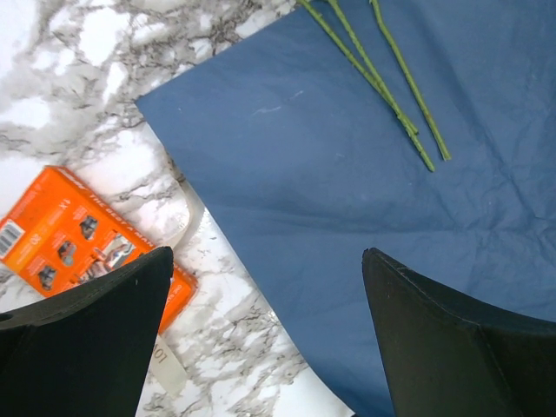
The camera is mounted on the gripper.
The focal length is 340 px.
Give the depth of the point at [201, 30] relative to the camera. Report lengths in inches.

12.5

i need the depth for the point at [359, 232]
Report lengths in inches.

13.3

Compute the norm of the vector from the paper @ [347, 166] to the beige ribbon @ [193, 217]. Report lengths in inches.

6.3

